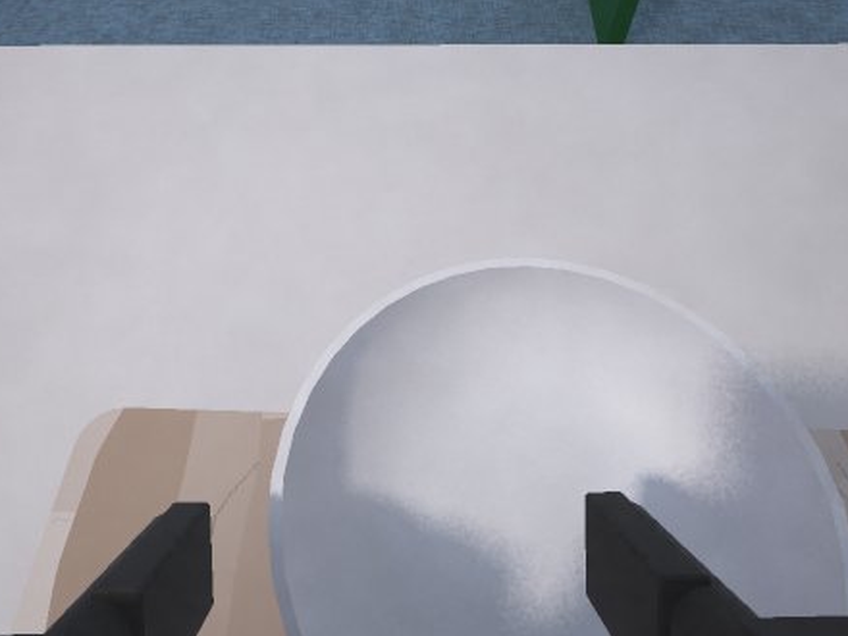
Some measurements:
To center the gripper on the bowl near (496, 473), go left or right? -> right
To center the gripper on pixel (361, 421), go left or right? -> left
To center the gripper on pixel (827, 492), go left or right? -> right
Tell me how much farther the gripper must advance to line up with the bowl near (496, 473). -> 47mm
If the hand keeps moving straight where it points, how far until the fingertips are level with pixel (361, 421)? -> 47mm
